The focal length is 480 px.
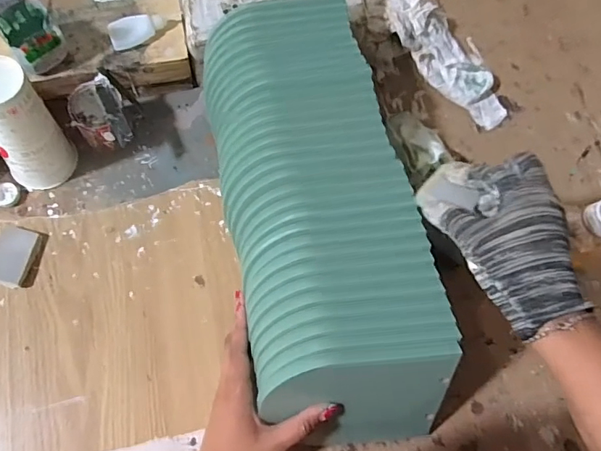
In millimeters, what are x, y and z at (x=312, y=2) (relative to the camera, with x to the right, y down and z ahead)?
(10, -255, 541)

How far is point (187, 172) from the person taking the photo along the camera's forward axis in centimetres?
60.8

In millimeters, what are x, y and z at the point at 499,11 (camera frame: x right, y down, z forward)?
(287, -318, 740)

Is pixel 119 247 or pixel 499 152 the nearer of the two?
pixel 119 247

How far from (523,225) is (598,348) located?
0.09 m

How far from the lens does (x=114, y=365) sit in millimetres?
509

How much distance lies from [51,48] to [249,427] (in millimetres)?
468

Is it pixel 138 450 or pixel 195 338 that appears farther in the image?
pixel 195 338

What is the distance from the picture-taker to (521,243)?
1.210 ft

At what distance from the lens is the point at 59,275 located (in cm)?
53.9

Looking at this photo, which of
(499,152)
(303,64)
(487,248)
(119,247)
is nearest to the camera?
(487,248)

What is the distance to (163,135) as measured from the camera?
619 mm

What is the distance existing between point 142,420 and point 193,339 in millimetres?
98

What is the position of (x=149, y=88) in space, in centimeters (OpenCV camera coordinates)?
(-21.0, -19.0, 62.8)

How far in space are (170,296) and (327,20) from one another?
36.1 cm

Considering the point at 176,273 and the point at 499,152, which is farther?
the point at 499,152

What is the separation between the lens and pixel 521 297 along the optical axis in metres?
0.36

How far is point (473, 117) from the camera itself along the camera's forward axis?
26.60 inches

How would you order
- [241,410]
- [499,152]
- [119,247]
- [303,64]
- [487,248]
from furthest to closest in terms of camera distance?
[499,152]
[119,247]
[303,64]
[241,410]
[487,248]

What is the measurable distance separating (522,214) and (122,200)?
44.2cm

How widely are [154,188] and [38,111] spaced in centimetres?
16.8

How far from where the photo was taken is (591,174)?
2.182 feet

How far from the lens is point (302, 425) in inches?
17.24
